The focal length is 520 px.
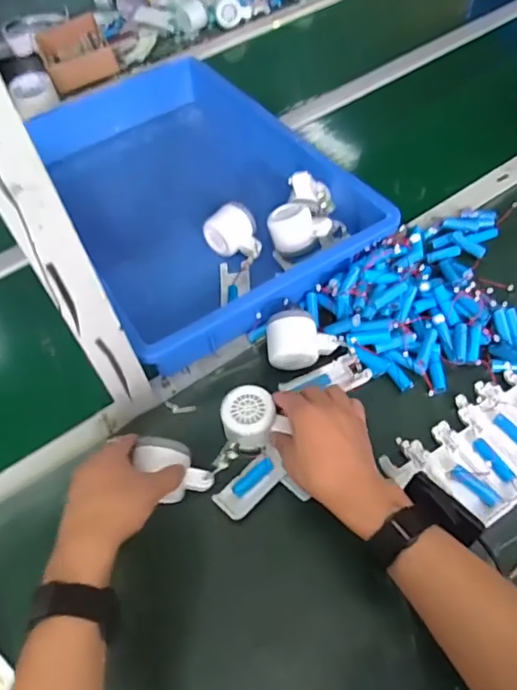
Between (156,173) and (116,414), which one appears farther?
(156,173)

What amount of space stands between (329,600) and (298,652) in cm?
5.2

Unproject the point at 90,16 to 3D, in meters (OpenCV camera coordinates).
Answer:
(-0.383, -0.750, 1.190)

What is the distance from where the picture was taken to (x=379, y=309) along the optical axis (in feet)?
2.062

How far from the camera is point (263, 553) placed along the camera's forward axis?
0.516m

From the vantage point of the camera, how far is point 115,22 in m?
1.284

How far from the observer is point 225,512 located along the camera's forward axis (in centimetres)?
52.7

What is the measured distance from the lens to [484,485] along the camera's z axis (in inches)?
20.74

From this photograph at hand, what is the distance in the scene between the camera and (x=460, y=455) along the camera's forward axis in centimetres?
55.5

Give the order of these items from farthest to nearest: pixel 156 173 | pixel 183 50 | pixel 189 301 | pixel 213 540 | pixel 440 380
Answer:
pixel 183 50 → pixel 156 173 → pixel 189 301 → pixel 440 380 → pixel 213 540

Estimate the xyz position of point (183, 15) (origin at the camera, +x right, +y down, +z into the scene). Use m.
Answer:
(-0.176, -0.774, 1.225)

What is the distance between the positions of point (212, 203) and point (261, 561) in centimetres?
55.8

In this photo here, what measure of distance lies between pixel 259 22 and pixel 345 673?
52.18 inches

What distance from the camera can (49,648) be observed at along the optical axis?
32.4cm

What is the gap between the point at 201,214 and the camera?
82.8 centimetres

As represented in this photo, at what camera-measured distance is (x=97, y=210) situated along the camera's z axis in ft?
2.698

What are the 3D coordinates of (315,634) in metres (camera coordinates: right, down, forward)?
(0.051, 0.262, 0.472)

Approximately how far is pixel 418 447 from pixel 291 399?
0.151 meters

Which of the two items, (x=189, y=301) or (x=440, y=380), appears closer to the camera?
(x=440, y=380)

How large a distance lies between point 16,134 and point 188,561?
41.0 cm

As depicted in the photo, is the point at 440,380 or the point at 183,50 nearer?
the point at 440,380

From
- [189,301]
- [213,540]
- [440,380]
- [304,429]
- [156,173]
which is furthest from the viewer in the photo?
[156,173]

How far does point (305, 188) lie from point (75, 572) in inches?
21.86
